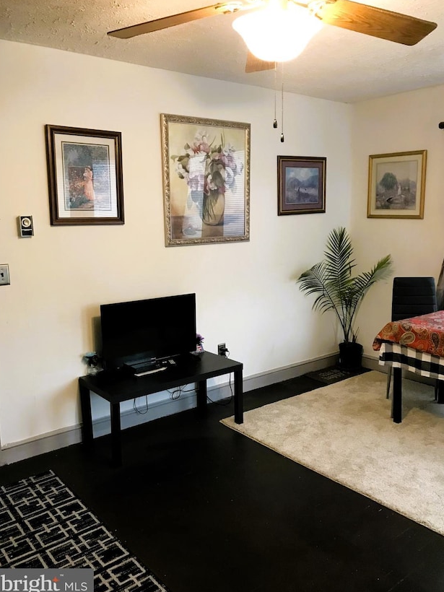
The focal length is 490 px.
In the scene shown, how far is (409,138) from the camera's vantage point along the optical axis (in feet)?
14.5

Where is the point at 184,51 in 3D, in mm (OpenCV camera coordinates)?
(-238, -1553, 3110)

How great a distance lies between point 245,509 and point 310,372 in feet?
7.78

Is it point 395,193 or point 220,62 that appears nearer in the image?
point 220,62

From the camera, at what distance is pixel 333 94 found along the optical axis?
14.4 ft

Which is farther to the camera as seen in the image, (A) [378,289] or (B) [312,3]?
(A) [378,289]

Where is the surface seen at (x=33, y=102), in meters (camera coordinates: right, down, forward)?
(-1.17, -1.20, 3.04)

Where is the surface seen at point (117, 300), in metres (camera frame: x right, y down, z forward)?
(-0.76, 0.03, 3.55)

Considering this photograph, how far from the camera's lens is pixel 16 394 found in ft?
10.4

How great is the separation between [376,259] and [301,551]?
3190mm

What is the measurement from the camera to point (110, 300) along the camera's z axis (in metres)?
3.51

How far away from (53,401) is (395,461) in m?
2.27

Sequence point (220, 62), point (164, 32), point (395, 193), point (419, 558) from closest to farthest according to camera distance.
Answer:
point (419, 558) → point (164, 32) → point (220, 62) → point (395, 193)

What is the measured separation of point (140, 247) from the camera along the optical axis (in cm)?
362

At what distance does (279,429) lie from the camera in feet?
11.7

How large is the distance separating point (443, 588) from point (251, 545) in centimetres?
85

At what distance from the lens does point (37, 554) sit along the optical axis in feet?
7.58

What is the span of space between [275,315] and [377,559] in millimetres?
2507

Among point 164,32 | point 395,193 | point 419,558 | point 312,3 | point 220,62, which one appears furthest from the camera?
point 395,193

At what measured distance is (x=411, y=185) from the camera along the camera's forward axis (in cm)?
445

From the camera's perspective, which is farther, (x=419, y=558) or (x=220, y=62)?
(x=220, y=62)

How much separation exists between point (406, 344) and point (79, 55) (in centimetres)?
290

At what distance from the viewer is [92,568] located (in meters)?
2.21
